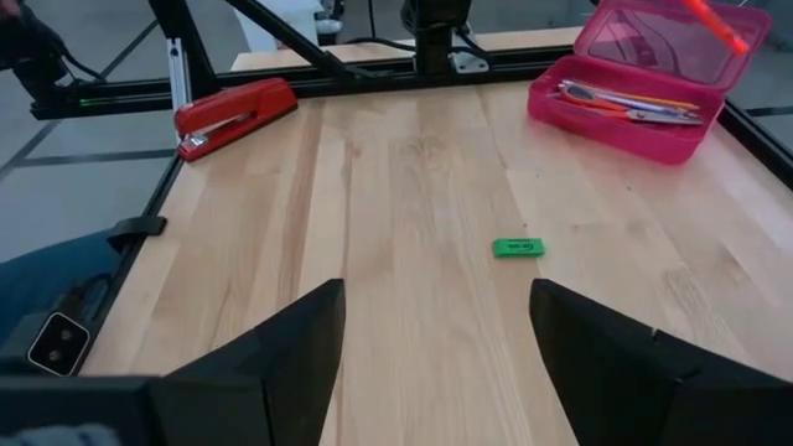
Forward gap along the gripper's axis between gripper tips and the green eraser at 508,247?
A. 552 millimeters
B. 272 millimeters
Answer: B. 272 millimeters
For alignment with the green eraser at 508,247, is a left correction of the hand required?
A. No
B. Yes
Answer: A. No
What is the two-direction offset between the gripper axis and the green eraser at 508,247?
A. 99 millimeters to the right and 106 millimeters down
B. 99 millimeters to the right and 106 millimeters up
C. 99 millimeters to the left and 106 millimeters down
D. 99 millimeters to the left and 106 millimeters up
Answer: A. 99 millimeters to the right and 106 millimeters down
